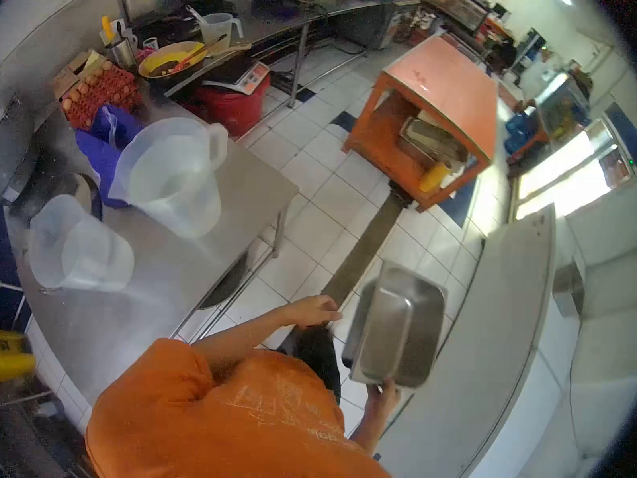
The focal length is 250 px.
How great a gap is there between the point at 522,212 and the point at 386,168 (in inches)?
68.67

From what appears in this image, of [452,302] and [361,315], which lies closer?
[361,315]

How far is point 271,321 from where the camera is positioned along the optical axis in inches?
17.04

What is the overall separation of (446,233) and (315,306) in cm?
163.8

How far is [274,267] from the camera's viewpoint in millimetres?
1400

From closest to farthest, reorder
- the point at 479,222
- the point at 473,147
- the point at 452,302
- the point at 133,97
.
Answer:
the point at 133,97, the point at 473,147, the point at 452,302, the point at 479,222

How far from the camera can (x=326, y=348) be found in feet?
4.15

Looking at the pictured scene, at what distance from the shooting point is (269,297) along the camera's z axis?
4.326ft

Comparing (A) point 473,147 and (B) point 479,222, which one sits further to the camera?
(B) point 479,222

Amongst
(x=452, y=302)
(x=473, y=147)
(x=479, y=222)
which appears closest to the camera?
(x=473, y=147)

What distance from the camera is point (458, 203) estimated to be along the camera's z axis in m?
1.89

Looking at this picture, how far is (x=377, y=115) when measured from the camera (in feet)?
5.71

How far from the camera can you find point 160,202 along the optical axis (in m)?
0.41

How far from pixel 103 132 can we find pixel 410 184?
1787 millimetres

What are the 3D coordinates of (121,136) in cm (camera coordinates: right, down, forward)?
(-54.2, -29.1, 47.3)

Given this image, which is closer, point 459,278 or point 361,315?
point 361,315

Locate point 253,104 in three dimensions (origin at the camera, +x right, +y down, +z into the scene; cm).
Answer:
(-39.4, -85.1, 134.6)

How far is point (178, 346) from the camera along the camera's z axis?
324 mm

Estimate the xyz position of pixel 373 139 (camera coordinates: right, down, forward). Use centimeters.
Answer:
(41.3, -71.6, 165.3)

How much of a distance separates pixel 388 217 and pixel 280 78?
1546 mm

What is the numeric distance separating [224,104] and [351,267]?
127.3 cm

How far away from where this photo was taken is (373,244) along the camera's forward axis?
165.8 centimetres

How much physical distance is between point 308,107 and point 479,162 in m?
1.39
